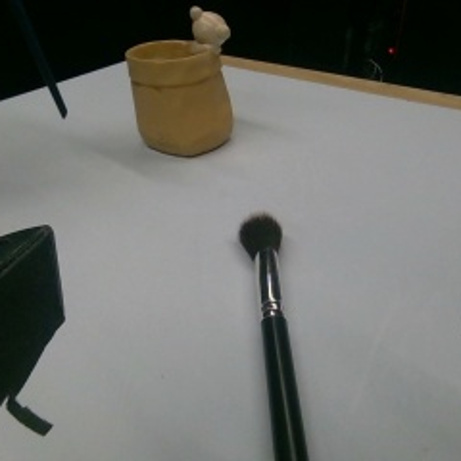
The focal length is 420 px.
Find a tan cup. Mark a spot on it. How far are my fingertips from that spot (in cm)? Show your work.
Where the fingertips would meet: at (262, 254), depth ≈ 11.2 cm
Tan cup: at (183, 110), depth ≈ 32.6 cm
Forward = object depth − fingertip depth = 32.6 − 11.2 = 21.4 cm
Right of the fingertips ≈ -4.5 cm
Down from the fingertips ≈ -10.0 cm
Distance = √(forward² + right² + down²) = √(21.4² + (-4.5)² + (-10.0)²) = 24.0 cm
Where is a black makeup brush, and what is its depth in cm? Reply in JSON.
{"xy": [260, 233], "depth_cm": 23.1}
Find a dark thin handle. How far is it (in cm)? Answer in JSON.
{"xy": [285, 408], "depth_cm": 15.3}
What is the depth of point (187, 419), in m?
0.164
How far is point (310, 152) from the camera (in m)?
0.340
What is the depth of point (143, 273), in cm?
23.6
